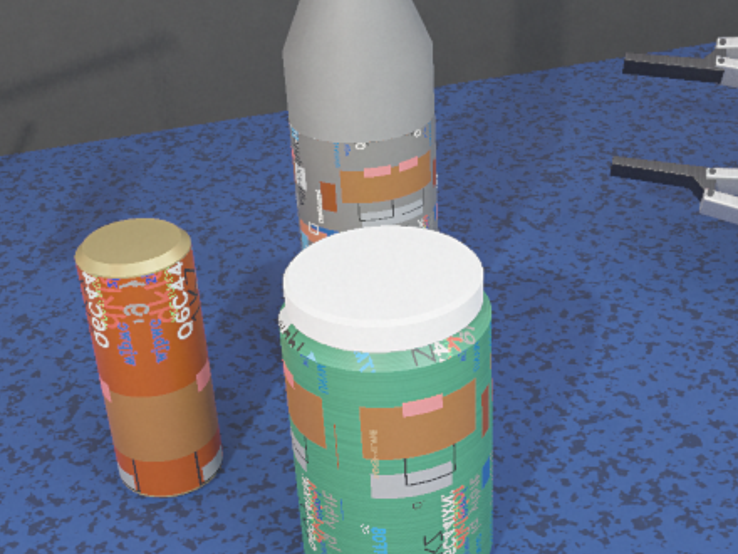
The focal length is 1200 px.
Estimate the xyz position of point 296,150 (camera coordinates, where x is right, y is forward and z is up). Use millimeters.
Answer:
(-38, 620, 65)

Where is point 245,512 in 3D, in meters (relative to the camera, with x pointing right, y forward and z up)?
(-0.060, 0.585, -0.116)

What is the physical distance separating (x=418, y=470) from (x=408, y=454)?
1.0 centimetres

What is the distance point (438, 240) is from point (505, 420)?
168 mm

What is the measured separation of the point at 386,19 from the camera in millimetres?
577

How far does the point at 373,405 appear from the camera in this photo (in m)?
0.47

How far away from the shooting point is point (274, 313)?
0.75m

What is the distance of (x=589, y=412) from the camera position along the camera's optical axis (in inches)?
25.21

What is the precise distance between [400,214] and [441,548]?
7.29 inches

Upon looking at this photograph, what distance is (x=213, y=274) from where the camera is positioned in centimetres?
79.5

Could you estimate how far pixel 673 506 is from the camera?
1.875 ft

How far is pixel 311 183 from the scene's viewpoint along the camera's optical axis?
618 millimetres

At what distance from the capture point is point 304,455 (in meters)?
0.50
